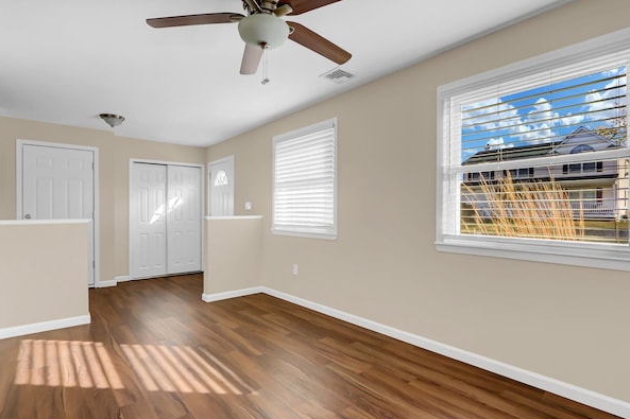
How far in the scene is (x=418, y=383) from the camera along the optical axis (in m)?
2.26

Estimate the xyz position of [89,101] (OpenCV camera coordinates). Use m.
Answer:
(-2.64, -1.27, 3.85)

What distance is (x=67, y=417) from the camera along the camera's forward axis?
1.91 m

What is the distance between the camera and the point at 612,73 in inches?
76.4

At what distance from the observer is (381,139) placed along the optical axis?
10.4ft

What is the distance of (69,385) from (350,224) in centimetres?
264

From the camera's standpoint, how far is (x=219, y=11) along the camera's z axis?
85.4 inches

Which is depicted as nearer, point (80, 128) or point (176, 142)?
point (80, 128)

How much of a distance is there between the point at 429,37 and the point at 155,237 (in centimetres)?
546

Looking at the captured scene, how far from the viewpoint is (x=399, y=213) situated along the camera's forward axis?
301 centimetres

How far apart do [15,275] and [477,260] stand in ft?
14.0

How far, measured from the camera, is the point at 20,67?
2.96m

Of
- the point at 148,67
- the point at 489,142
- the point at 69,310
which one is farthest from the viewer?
the point at 69,310

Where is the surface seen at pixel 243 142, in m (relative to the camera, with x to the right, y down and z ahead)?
(-1.18, -1.11, 5.43)

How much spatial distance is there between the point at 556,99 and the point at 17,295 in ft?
16.1

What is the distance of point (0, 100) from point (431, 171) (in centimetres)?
486

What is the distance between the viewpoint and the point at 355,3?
2.05 meters

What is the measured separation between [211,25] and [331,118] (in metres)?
1.74

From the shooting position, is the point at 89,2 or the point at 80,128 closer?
the point at 89,2

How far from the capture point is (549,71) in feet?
7.07

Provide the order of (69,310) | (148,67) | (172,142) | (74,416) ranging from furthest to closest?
(172,142), (69,310), (148,67), (74,416)

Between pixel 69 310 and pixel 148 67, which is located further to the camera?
pixel 69 310

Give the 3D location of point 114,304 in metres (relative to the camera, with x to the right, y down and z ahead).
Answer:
(-2.58, 1.23, 4.22)
